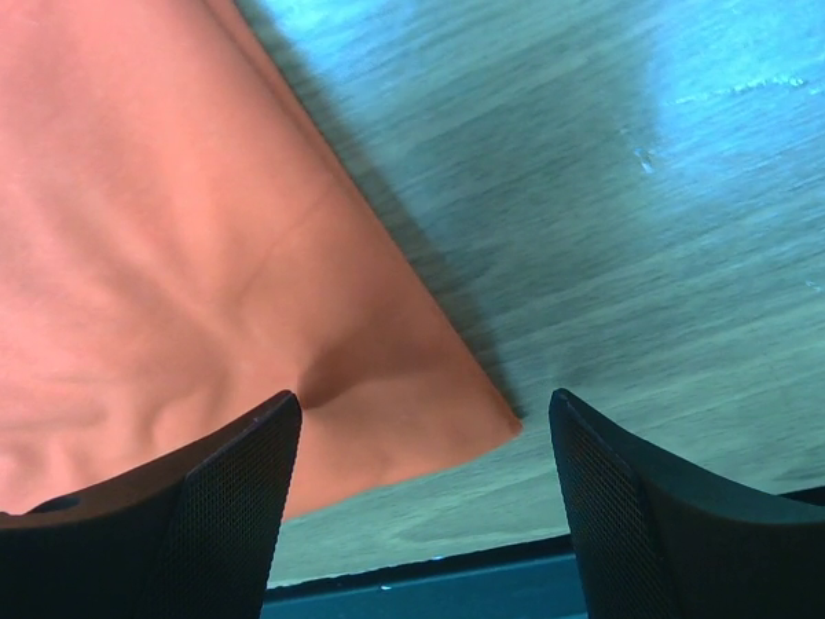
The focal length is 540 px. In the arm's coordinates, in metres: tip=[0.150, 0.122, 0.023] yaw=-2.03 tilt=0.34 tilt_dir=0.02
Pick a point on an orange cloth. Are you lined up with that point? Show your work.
Orange cloth: at (200, 267)
Where the gripper would land: (429, 378)
Gap right in the picture ≈ -0.064 m
Gap up in the picture ≈ 0.032 m
Picture right, in the arm's axes = (cos(yaw), sin(yaw)) = (cos(-2.03), sin(-2.03)) = (-0.443, -0.896)
Picture up, in the arm's axes = (-sin(yaw), cos(yaw)) = (0.896, -0.443)
Move = gap right * picture right + gap up * picture up = -0.064 * (-0.443, -0.896) + 0.032 * (0.896, -0.443) = (0.057, 0.043) m
New position = tip + move = (0.150, 0.122) + (0.057, 0.043) = (0.207, 0.165) m
Distance to move = sqrt(0.057^2 + 0.043^2) = 0.071 m
Lined up (within 0.02 m)? 0.071 >= 0.02, so no
